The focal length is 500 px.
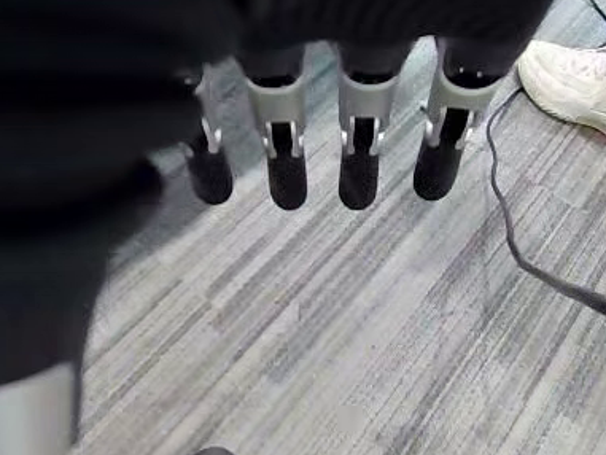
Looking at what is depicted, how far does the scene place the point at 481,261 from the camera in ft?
2.240

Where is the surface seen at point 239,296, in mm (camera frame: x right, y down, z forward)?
(-81, 89, 639)

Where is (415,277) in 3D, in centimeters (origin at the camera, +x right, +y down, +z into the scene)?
(15.4, 6.8, 66.4)

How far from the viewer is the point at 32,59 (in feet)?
0.223

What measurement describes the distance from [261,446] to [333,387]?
107mm

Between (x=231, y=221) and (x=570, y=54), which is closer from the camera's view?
(x=231, y=221)

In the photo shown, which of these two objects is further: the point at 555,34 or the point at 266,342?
the point at 555,34

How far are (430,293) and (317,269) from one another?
156 millimetres

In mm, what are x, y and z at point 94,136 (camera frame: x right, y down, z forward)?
(-29, -12, 77)

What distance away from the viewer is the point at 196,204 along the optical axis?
2.330 feet

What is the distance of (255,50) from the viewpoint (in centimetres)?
9.3

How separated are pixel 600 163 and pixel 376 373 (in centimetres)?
52.2

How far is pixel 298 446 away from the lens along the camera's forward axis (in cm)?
54.7

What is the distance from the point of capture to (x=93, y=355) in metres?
0.596

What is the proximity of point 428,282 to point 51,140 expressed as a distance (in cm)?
62.6

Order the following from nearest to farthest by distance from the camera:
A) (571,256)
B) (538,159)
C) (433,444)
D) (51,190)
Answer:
(51,190), (433,444), (571,256), (538,159)

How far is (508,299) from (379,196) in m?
0.234

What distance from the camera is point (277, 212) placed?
710 mm

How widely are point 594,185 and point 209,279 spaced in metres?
0.605

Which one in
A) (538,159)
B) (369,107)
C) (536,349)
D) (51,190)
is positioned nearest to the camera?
(51,190)

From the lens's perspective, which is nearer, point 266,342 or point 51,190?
point 51,190

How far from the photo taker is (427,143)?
0.492 feet

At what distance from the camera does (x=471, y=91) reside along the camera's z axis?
0.399 feet
